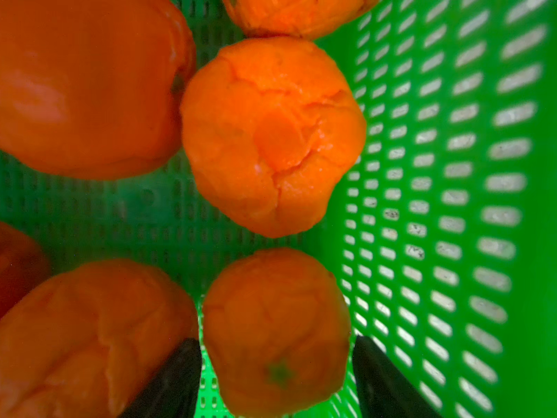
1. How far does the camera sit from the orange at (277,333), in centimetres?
About 8.5 cm.
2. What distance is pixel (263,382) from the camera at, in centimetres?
I'd say 8.5 cm.
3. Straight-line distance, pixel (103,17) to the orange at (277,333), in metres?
They're about 0.107 m apart.
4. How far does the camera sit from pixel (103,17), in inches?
It's roughly 2.6 in from the lens.
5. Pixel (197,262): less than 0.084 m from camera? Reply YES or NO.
NO
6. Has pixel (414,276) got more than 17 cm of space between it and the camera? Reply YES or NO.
NO
